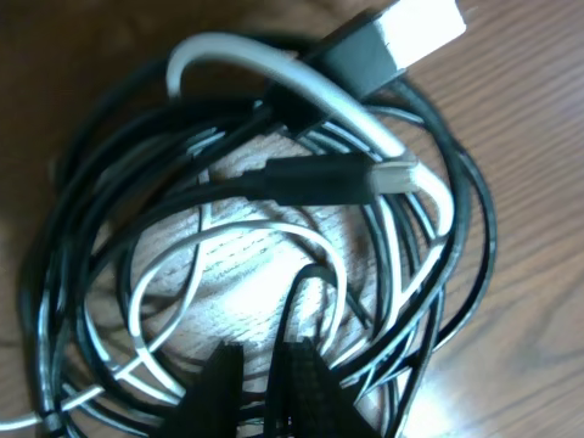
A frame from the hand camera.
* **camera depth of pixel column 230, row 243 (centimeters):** 13.0
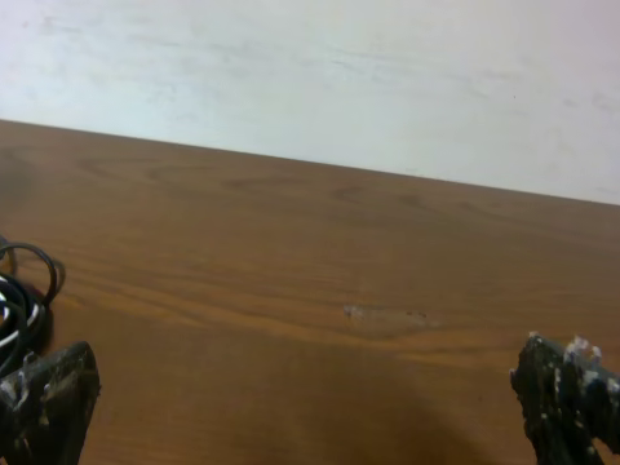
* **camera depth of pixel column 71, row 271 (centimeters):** 35.7
